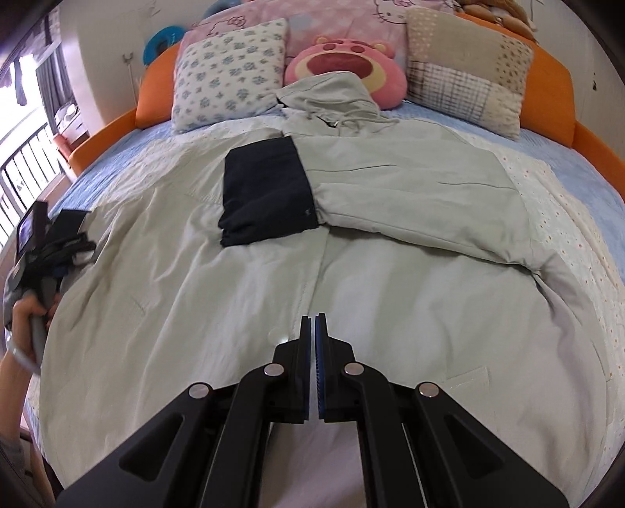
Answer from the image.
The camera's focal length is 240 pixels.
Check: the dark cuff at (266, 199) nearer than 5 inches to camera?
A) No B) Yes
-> A
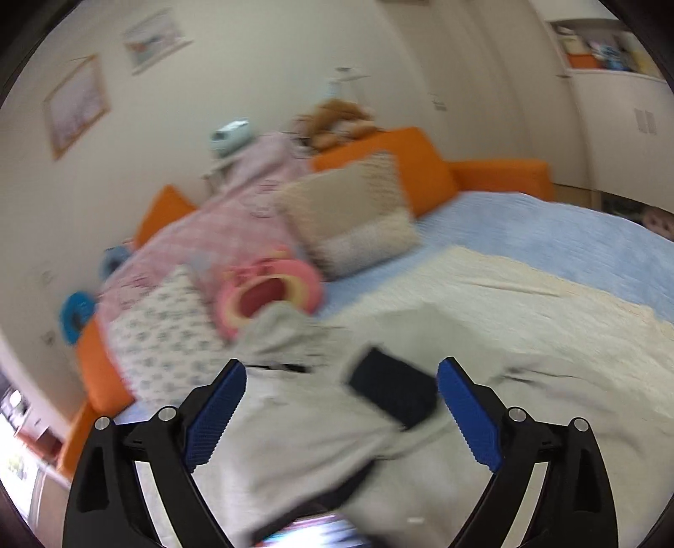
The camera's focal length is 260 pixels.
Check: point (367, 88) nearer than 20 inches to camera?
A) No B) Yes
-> A
